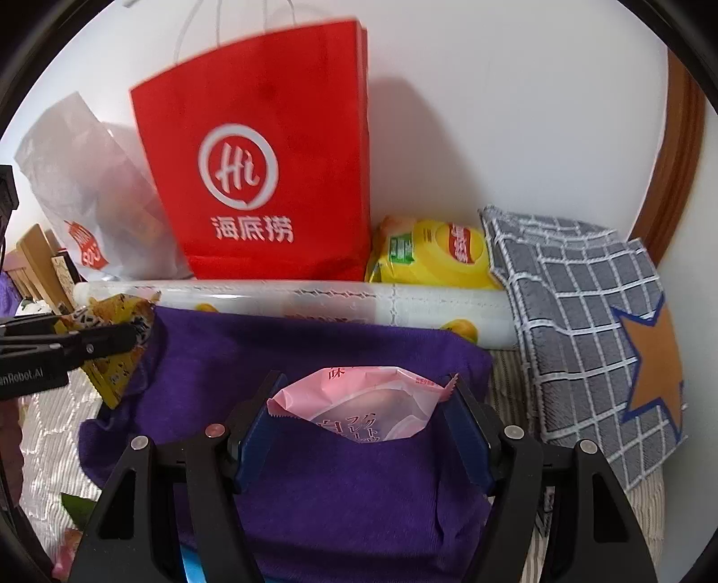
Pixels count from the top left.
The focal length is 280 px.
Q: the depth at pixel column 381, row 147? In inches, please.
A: 11.4
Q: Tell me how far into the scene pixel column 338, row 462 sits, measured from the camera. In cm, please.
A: 18.5
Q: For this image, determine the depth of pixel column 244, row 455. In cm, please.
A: 6.3
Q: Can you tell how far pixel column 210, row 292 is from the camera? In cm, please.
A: 24.7
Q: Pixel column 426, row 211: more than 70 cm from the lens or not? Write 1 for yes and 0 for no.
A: 0
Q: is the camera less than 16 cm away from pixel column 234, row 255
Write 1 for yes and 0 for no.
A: 0
